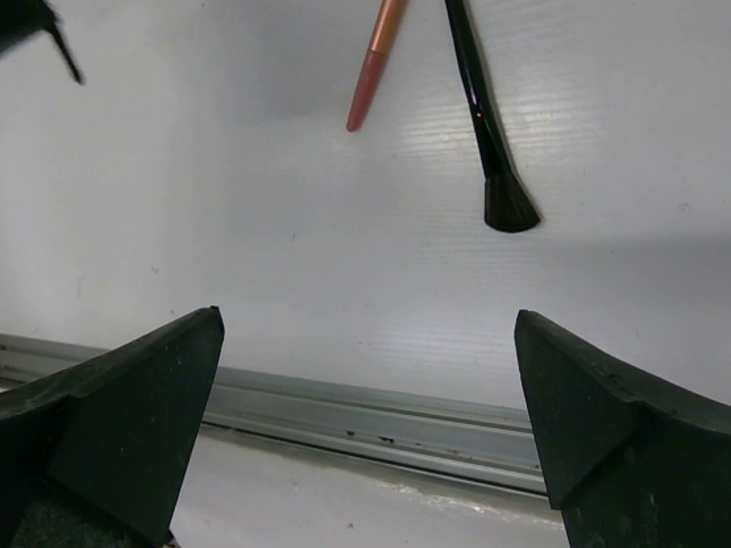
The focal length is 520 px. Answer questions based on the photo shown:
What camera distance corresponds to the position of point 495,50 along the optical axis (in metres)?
0.268

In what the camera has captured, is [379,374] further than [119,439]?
Yes

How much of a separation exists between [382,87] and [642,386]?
0.258 m

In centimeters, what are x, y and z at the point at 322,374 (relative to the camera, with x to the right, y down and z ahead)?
(-3.2, 7.4, 38.5)

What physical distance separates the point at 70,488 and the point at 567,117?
0.838 feet

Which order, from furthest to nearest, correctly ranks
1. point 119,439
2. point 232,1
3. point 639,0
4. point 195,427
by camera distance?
point 232,1, point 639,0, point 195,427, point 119,439

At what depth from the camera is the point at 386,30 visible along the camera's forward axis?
291 mm

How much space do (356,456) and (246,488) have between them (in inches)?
4.69

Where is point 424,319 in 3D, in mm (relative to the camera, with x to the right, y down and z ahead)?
(38, 29, 328)

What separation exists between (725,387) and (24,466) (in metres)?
0.285

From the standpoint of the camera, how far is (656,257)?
0.820 feet

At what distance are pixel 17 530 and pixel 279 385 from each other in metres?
0.346

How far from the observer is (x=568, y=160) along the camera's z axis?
26.1 centimetres

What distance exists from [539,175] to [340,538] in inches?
12.23

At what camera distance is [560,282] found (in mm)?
278

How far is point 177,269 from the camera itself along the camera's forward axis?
444mm

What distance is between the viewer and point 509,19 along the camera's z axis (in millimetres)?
260

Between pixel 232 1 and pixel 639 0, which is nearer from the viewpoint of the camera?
pixel 639 0

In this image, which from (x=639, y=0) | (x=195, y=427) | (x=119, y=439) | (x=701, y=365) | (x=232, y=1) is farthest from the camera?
(x=232, y=1)

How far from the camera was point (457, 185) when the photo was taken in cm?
29.6

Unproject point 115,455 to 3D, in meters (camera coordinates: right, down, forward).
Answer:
(-0.045, 0.033, 0.096)

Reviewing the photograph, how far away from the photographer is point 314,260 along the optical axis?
1.194 feet

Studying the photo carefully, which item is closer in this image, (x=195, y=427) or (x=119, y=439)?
(x=119, y=439)
